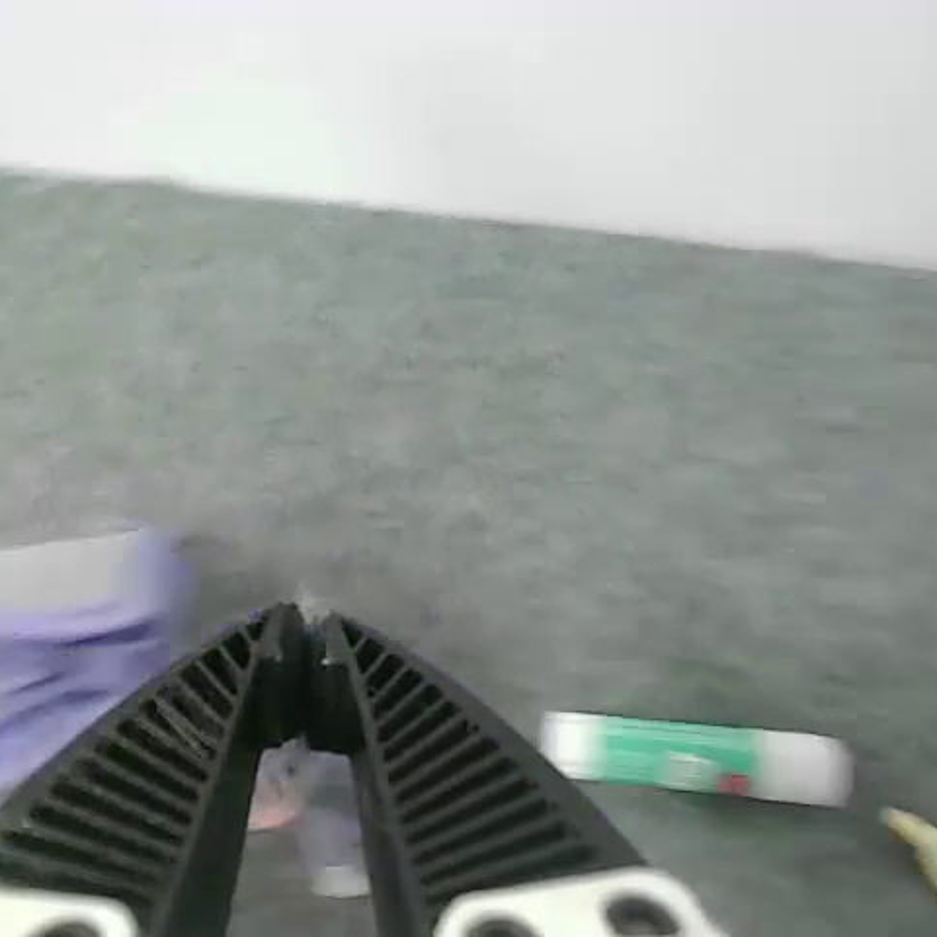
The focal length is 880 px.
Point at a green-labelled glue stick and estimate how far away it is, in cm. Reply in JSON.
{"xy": [697, 758], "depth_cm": 26.2}
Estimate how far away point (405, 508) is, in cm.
34.4
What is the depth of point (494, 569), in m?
0.325
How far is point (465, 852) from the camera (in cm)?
8.3
